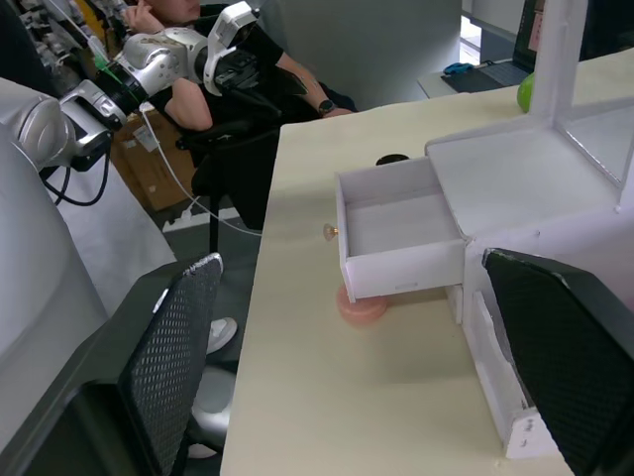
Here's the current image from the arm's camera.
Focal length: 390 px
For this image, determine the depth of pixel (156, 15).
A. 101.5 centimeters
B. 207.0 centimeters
A.
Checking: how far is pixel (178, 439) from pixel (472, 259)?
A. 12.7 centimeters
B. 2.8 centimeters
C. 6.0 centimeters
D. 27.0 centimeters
D.
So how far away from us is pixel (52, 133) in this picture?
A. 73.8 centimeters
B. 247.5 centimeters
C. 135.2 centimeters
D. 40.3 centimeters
D.
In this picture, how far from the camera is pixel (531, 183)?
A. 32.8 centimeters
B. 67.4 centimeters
A.
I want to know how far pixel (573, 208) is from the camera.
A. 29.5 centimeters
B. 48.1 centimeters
A.
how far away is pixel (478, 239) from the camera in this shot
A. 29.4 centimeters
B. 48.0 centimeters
A.
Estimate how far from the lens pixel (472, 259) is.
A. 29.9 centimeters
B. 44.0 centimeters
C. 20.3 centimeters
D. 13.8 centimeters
A.
